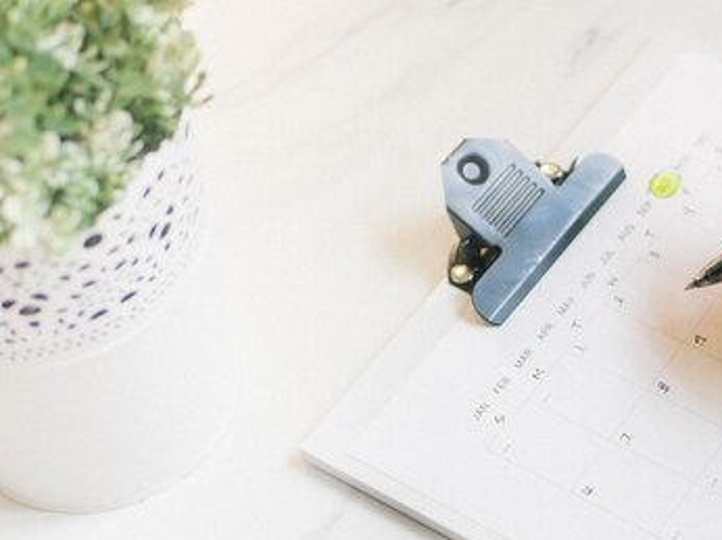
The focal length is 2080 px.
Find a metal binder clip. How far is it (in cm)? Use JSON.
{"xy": [516, 217], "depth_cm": 70.8}
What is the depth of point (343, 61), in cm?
76.6
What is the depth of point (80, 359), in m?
0.60
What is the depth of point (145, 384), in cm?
62.7
